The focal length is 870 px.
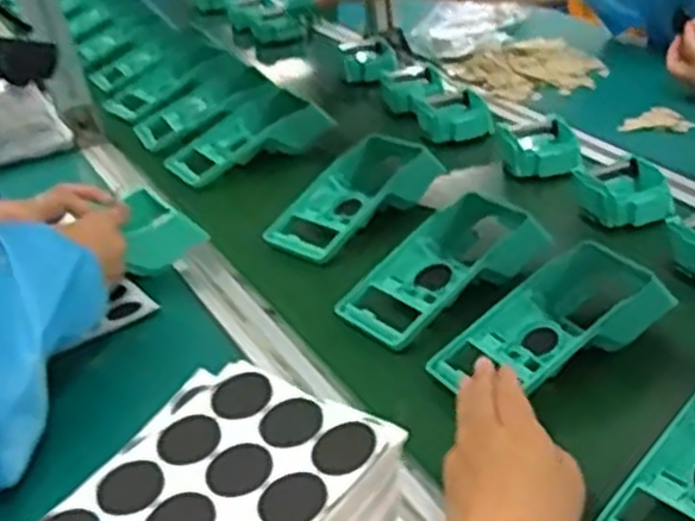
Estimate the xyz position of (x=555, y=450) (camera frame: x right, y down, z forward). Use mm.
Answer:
(123, 112, 496)

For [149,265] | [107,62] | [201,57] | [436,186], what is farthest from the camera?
[107,62]

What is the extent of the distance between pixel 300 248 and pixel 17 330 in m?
0.285

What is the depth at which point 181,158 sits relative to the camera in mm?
1057

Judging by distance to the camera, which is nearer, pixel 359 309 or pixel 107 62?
pixel 359 309

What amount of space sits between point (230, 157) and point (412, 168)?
0.773 ft

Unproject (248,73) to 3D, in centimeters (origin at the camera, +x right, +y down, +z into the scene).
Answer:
(-12.5, -24.2, 117.7)

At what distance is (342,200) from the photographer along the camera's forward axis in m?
0.894

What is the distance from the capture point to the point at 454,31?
1.334 metres

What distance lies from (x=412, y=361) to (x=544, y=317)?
0.113 m

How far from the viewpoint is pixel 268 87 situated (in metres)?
1.109

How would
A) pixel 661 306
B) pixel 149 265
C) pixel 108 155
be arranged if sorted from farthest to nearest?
pixel 108 155 → pixel 149 265 → pixel 661 306

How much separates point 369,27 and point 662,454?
3.002 feet

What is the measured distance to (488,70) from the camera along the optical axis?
1184mm

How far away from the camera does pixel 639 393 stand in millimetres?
629

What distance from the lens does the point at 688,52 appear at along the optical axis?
103.0 centimetres

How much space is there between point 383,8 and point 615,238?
60.8 cm

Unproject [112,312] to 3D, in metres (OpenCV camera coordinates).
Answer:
(-0.194, 0.045, 0.757)

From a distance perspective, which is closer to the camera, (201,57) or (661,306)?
(661,306)

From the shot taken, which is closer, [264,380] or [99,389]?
[264,380]

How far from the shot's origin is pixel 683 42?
3.377 feet

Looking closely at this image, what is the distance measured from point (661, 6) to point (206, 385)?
3.212 feet

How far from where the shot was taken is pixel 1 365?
1.963 feet
